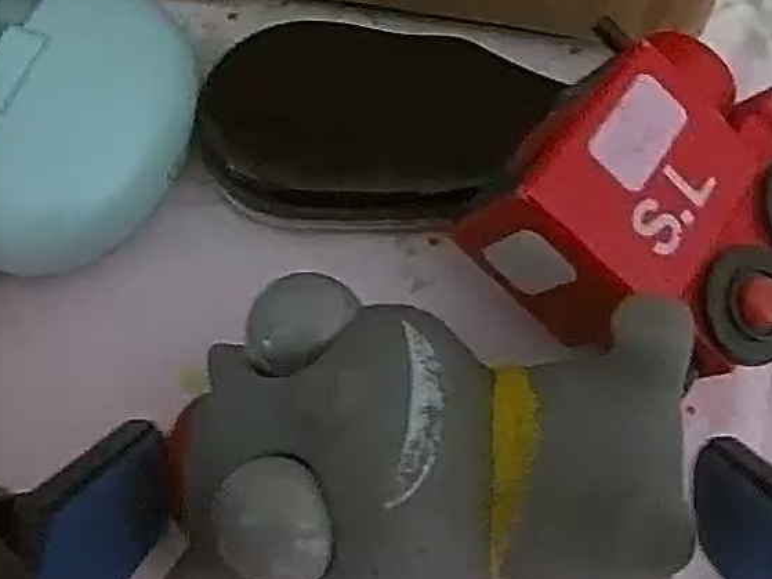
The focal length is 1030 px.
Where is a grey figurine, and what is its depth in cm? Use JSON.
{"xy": [355, 471], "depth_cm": 11.1}
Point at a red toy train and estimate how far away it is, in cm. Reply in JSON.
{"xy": [647, 185], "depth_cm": 14.7}
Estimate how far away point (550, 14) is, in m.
0.19
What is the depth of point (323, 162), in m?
0.17
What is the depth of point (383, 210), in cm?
17.5
